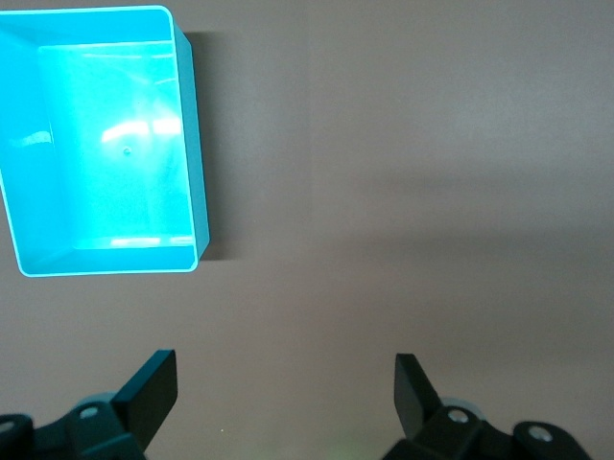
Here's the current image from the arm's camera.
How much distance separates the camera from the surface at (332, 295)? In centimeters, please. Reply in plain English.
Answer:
I'd estimate 60.5 cm.
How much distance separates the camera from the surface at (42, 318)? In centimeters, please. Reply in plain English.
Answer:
I'd estimate 61.2 cm.
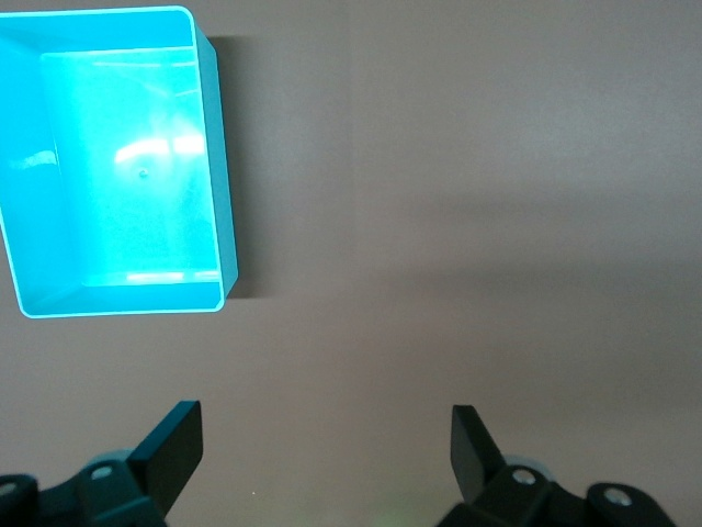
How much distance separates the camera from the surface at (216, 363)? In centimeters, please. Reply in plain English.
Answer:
I'd estimate 61.2 cm.
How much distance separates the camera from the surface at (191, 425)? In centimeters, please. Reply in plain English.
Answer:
I'd estimate 14.3 cm.
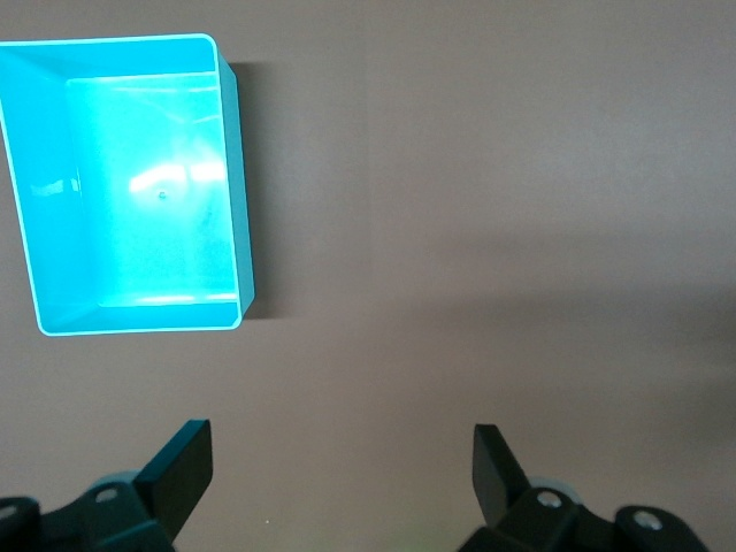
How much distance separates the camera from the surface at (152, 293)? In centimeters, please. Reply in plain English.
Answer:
I'd estimate 61.3 cm.
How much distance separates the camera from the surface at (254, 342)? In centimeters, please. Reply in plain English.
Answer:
I'd estimate 62.3 cm.
